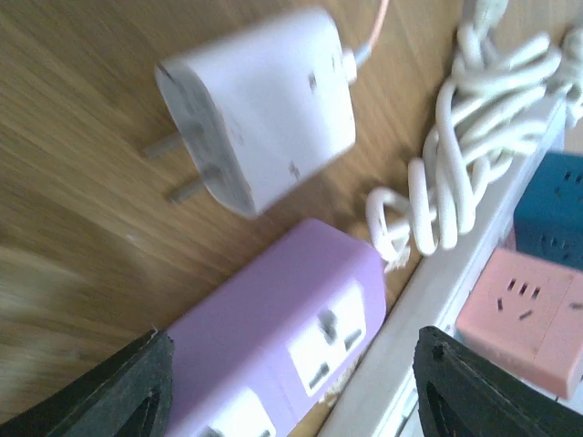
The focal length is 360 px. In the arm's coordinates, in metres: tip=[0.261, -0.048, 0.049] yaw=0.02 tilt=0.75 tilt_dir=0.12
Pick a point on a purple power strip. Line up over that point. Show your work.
Purple power strip: pixel (233, 340)
Where the gripper would land: (231, 305)
Gap right in the picture: about -0.005 m
Gap up in the picture: about -0.007 m
Picture right, in the arm's axes = (cos(yaw), sin(yaw)) = (cos(0.02), sin(0.02)) = (1.000, 0.020)
Picture up, in the arm's axes = (-sin(yaw), cos(yaw)) = (-0.020, 1.000)
Move = gap right * picture right + gap up * picture up = -0.005 * (1.000, 0.020) + (-0.007) * (-0.020, 1.000) = (-0.005, -0.007) m
Target = tip + move = (0.261, -0.048) + (-0.005, -0.007) = (0.256, -0.055) m
Length of the move = sqrt((-0.005)^2 + (-0.007)^2) = 0.009 m
Lined up before the move (within 0.02 m)? 0.009 < 0.02, so yes
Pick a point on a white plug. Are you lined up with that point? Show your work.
White plug: pixel (258, 100)
Where the gripper would land: (231, 305)
Gap right in the picture: about 0.002 m
Gap up in the picture: about 0.063 m
Picture right, in the arm's axes = (cos(yaw), sin(yaw)) = (cos(0.02), sin(0.02)) = (1.000, 0.020)
Picture up, in the arm's axes = (-sin(yaw), cos(yaw)) = (-0.020, 1.000)
Move = gap right * picture right + gap up * picture up = 0.002 * (1.000, 0.020) + 0.063 * (-0.020, 1.000) = (0.001, 0.063) m
Target = tip + move = (0.261, -0.048) + (0.001, 0.063) = (0.262, 0.015) m
Length of the move = sqrt(0.001^2 + 0.063^2) = 0.063 m
Lined up (within 0.02 m)? 0.063 >= 0.02, so no
